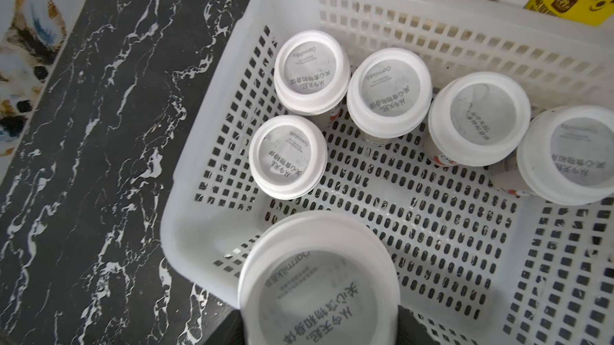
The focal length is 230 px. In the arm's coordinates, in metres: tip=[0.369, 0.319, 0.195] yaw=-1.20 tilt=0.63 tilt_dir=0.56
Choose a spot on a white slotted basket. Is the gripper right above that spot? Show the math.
White slotted basket: pixel (428, 2)
Spot straight below the gripper: (321, 320)
Error right in the picture ~ 0.076 m
Error up in the picture ~ 0.200 m
Picture right, in the arm's axes = (cos(yaw), sin(yaw)) = (cos(-1.20), sin(-1.20)) = (0.362, -0.932)
Picture up, in the arm's axes = (-sin(yaw), cos(yaw)) = (0.932, 0.362)
Move = error right * picture right + error up * picture up = 0.076 * (0.362, -0.932) + 0.200 * (0.932, 0.362) = (0.214, 0.002) m
Goal = tip + move = (0.369, 0.319) + (0.214, 0.002) = (0.583, 0.321) m
Distance to move = sqrt(0.214**2 + 0.002**2) = 0.214 m
Lined up (within 0.02 m)? 0.214 >= 0.02, so no
